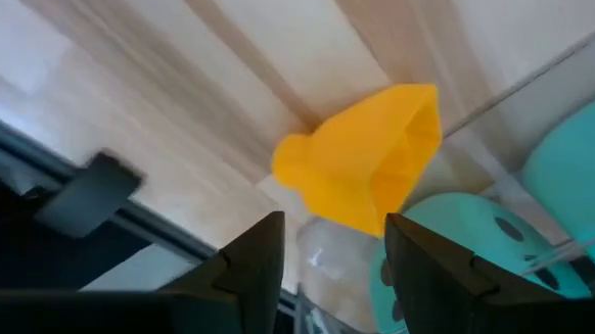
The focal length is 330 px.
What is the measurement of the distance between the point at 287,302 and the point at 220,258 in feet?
0.671

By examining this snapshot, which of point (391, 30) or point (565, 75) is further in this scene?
point (565, 75)

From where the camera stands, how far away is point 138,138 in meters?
0.159

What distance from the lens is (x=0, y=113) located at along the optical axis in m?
0.145

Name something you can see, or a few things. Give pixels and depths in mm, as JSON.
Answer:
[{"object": "yellow plastic toy", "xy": [361, 162], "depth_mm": 130}]

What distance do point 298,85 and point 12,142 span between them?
5.23 inches

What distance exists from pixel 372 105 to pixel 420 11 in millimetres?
43

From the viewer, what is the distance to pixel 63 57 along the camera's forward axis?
134mm

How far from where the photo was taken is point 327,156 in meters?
0.144

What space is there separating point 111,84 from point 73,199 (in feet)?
0.217

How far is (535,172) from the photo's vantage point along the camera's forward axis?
0.556 ft

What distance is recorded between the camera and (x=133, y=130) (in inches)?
6.14

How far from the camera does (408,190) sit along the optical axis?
150 millimetres

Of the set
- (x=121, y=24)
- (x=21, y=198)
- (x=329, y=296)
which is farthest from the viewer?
(x=329, y=296)

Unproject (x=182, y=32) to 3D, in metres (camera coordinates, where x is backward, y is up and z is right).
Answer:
(-0.132, 0.053, -0.045)

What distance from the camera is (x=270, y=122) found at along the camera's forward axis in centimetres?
16.0

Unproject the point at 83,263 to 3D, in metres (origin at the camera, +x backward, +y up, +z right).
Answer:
(-0.200, -0.058, -0.128)

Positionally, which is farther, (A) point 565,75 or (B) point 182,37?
(A) point 565,75
